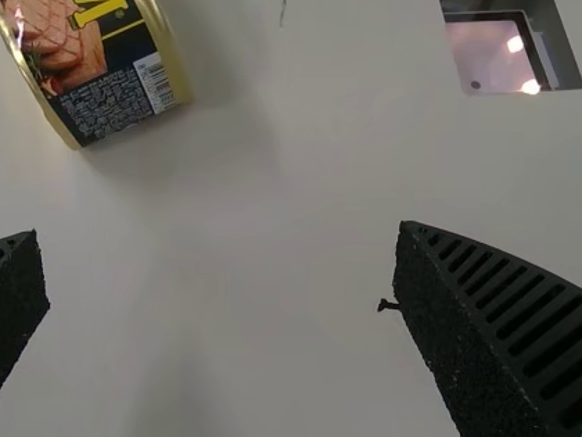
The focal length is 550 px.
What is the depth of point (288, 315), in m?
0.193
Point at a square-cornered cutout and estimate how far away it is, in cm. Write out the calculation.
Position in the image: (509, 42)
Edges: (449, 43), (563, 29)
Apparent size = √((563 − 449)² + (43 − 29)²) = 115 px
Physical size ≈ 5.1 cm
Depth = focal length × physical size / apparent size = 550 × 5.1 / 115 = 24.4 cm
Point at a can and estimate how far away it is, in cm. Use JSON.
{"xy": [81, 20], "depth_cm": 17.7}
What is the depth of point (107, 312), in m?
0.195
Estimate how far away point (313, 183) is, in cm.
21.0
